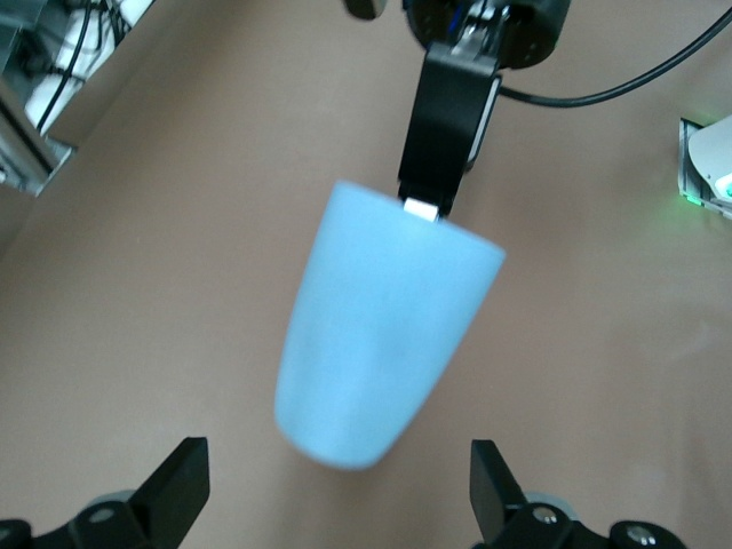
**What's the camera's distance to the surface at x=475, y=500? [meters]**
0.144

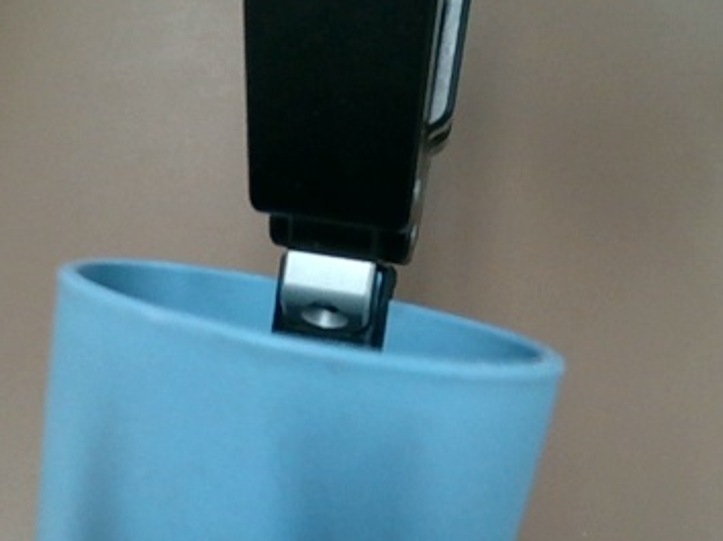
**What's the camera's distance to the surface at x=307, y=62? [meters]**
0.153

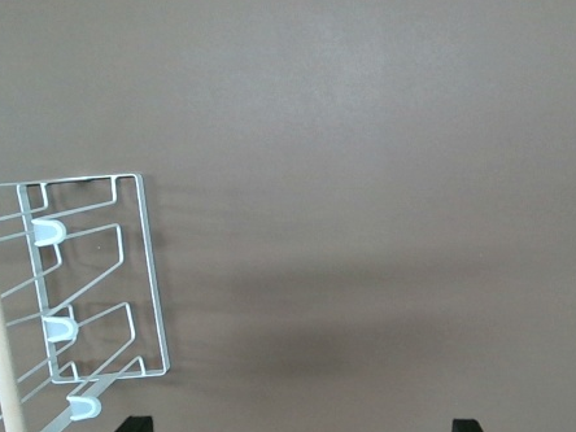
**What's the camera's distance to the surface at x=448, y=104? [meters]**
0.516

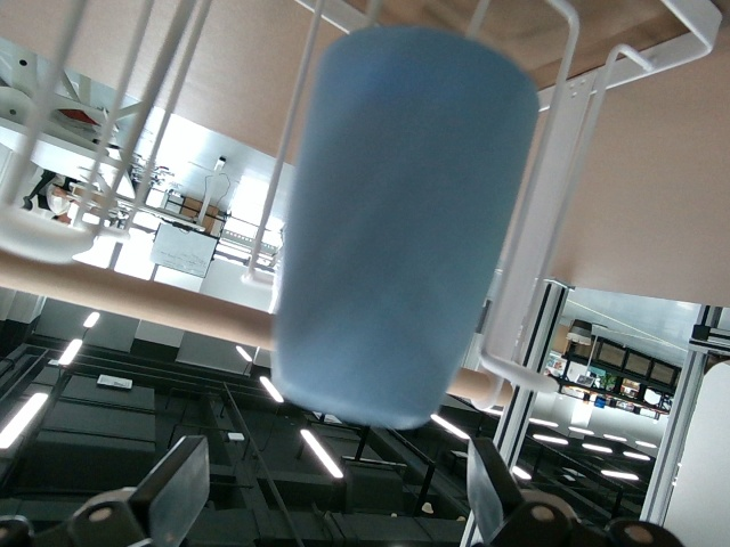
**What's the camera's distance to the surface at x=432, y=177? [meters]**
0.113

